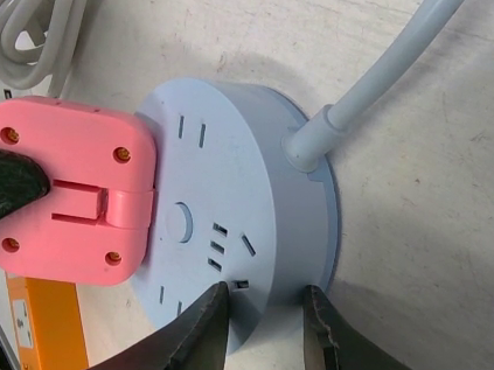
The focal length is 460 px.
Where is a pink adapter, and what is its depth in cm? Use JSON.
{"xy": [84, 232], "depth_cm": 16.7}
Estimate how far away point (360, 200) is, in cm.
14.4
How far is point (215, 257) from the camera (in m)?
0.151
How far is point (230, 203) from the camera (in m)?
0.143
